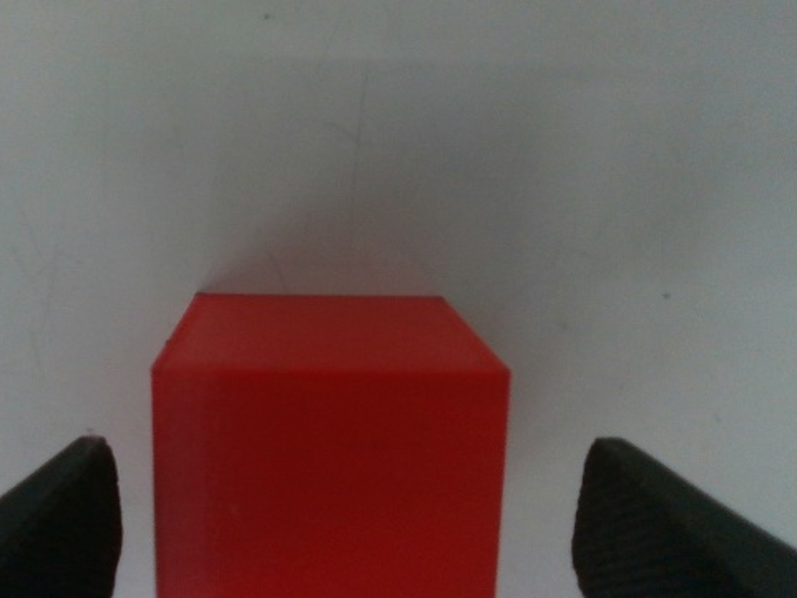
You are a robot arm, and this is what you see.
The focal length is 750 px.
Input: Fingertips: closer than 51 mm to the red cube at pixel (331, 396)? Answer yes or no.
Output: yes
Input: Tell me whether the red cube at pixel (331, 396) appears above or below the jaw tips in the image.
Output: above
